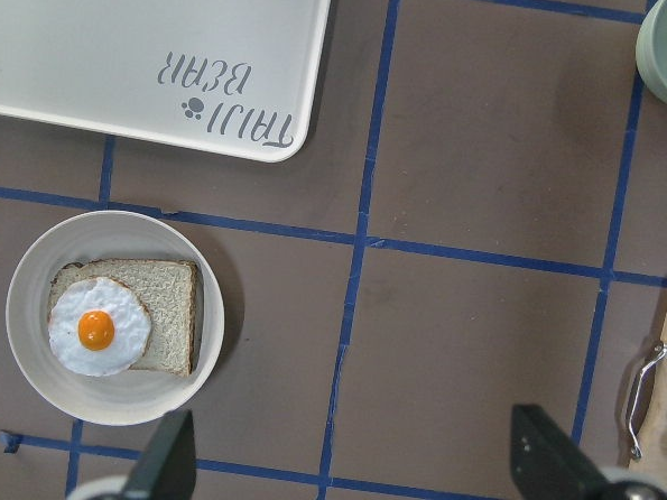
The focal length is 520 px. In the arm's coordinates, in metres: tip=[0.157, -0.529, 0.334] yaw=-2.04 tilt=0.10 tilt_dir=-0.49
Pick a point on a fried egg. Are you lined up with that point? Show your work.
Fried egg: at (100, 323)
Spot straight below the gripper: (324, 289)
Gap right in the image ≈ -0.201 m
Gap up in the image ≈ -0.021 m
Image right, in the arm's axes = (cos(yaw), sin(yaw)) = (cos(-2.04), sin(-2.04)) = (-0.452, -0.892)
Image up, in the arm's axes = (-sin(yaw), cos(yaw)) = (0.892, -0.452)
Move = gap right × image right + gap up × image up = -0.201 × (-0.452, -0.892) + (-0.021) × (0.892, -0.452) = (0.072, 0.189) m
Goal = tip + move = (0.157, -0.529) + (0.072, 0.189) = (0.229, -0.340) m
Length of the move = √(0.072² + 0.189²) = 0.202 m
Lined up (within 0.02 m)? 0.202 ≥ 0.02, so no
